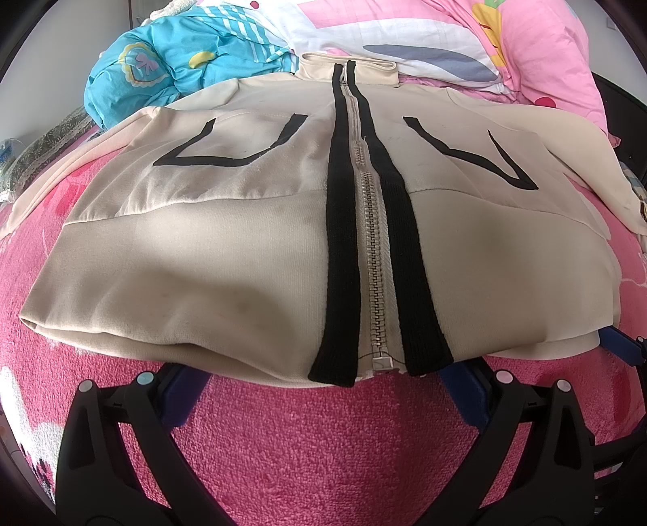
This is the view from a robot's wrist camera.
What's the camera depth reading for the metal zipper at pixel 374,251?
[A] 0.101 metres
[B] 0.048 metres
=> A
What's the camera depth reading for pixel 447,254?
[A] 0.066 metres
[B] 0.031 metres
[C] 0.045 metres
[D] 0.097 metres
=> D
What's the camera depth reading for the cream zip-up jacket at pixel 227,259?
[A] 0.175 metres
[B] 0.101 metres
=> B
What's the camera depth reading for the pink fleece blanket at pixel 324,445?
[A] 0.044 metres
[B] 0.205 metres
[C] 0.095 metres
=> C
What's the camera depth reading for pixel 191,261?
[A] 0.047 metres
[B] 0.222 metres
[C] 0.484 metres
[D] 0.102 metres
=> D
